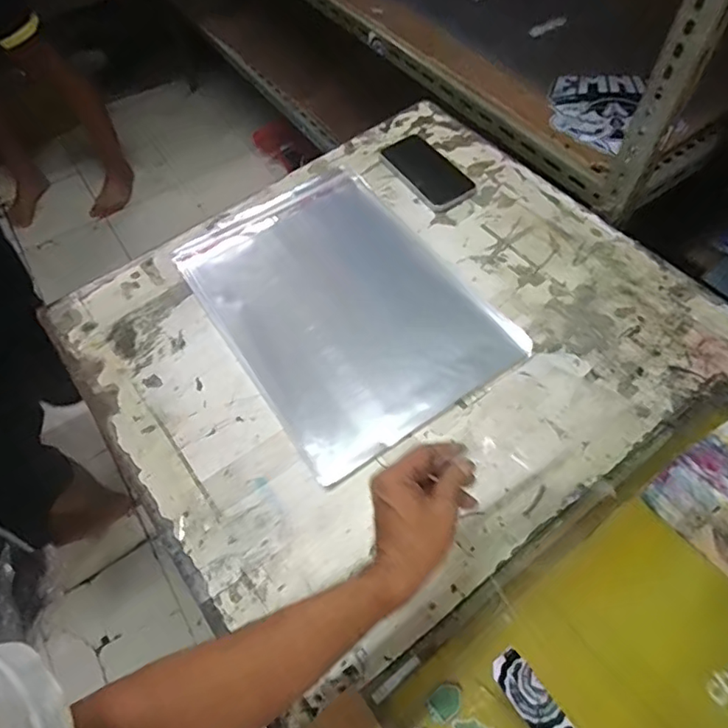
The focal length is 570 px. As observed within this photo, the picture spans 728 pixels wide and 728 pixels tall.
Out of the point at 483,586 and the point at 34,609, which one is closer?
the point at 483,586

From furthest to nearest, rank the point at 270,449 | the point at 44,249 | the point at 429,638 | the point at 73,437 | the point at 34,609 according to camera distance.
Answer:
1. the point at 44,249
2. the point at 73,437
3. the point at 34,609
4. the point at 270,449
5. the point at 429,638

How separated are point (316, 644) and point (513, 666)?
212 mm

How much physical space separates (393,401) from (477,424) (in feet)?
0.327

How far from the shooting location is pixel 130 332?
753 mm

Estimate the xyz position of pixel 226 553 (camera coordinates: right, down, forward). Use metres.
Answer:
(-0.145, 0.201, 0.601)

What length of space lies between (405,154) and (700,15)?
42.8 cm

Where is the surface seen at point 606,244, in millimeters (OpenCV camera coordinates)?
(331, -164, 777)

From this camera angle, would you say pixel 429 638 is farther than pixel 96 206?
No

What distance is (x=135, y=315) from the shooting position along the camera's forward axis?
774mm

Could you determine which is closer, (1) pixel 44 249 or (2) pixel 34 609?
(2) pixel 34 609

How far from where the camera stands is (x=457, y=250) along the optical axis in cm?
79.3

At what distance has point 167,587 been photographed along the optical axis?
1351 mm

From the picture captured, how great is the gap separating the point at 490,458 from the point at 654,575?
23.9 centimetres

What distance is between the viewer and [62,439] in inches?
58.28

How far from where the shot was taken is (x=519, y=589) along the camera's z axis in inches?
23.73

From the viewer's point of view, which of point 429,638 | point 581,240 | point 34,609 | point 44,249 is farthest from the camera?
point 44,249

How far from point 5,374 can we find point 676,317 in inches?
50.85

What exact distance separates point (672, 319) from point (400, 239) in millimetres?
368

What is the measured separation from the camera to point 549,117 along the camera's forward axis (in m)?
0.851

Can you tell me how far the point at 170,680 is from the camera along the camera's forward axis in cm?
37.4

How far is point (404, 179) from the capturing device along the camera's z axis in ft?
2.851

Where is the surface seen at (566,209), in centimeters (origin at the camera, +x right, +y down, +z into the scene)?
(28.9, -22.1, 81.4)
